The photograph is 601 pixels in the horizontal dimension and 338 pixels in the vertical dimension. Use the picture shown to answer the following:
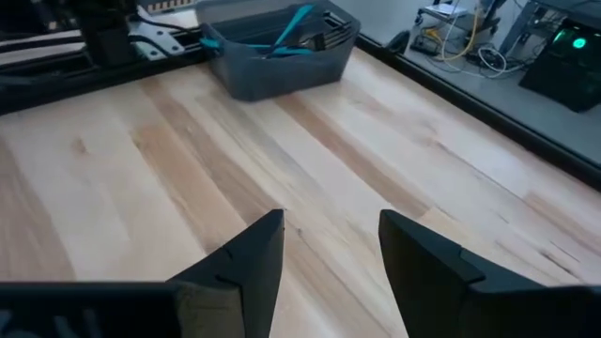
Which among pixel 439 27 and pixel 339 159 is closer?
pixel 339 159

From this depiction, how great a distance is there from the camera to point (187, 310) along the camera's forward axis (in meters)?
0.037

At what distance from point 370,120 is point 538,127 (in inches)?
84.30

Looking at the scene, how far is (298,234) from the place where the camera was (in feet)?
0.924

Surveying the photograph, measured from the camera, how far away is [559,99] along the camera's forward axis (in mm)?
2212

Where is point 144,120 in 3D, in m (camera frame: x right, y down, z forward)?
(-0.193, -0.058, 0.361)

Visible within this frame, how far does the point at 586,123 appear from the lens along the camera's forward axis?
2058 mm

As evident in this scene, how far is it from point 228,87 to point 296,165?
0.506ft

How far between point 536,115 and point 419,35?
125.2 cm

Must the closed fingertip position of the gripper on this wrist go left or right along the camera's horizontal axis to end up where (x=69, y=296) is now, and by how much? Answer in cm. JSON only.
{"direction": "left", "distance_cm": 3.8}

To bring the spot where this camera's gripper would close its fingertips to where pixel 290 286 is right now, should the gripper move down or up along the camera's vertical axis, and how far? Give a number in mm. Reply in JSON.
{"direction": "down", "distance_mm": 77}

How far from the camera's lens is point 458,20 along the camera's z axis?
2.862 metres

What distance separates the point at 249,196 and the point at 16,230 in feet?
0.639

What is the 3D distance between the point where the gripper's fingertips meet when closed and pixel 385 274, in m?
0.180

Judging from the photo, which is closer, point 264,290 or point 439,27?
point 264,290

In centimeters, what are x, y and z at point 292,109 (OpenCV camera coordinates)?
(-1.8, -8.0, 40.8)

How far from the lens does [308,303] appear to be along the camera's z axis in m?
0.240

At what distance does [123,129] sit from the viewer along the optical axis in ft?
1.144

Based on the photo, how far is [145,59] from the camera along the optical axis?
413mm

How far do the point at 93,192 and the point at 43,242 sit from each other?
0.182 ft

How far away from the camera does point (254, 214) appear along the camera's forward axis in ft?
0.954

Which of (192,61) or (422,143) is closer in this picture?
(422,143)

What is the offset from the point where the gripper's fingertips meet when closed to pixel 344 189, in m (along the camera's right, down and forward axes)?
(0.030, 0.003, 0.215)

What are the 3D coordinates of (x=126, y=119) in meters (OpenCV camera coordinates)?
(-0.213, -0.058, 0.359)

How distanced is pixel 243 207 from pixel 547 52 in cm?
278.2

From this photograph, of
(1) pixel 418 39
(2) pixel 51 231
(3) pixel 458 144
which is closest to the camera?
(2) pixel 51 231

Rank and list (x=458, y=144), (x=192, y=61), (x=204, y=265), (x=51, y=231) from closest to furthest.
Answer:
1. (x=204, y=265)
2. (x=51, y=231)
3. (x=458, y=144)
4. (x=192, y=61)
